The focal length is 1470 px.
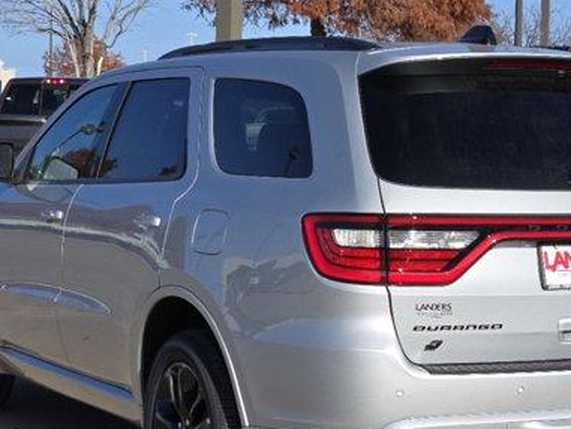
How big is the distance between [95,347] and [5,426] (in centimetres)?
161

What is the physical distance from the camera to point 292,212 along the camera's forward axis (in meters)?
4.95

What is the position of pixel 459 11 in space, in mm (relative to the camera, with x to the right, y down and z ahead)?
(3895, -4551, 32908)

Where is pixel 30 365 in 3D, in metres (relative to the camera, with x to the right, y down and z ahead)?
(-1.19, 0.71, 6.94)

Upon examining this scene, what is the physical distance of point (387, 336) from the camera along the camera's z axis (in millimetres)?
4742

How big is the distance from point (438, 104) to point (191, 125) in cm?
115

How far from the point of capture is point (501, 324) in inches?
192

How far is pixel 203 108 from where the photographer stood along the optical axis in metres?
5.80

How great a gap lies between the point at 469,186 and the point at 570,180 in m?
0.43

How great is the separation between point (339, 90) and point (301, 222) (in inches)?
21.0

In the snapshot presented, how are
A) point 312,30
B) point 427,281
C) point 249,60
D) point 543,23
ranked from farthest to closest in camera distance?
point 312,30, point 543,23, point 249,60, point 427,281

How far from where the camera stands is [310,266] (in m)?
4.81

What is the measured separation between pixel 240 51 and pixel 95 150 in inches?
38.6

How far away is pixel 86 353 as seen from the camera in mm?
6314

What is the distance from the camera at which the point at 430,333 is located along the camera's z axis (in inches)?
188

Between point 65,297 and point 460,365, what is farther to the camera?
point 65,297

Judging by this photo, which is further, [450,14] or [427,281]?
[450,14]

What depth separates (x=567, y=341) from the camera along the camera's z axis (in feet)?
16.4

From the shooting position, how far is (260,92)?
5.56m

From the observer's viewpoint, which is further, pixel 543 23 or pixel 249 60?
pixel 543 23

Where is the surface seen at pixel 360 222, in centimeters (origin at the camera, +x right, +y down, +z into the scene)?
(24, 3, 477)

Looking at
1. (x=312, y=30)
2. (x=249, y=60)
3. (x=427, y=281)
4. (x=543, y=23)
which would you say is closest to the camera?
(x=427, y=281)

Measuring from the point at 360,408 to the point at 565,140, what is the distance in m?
1.26
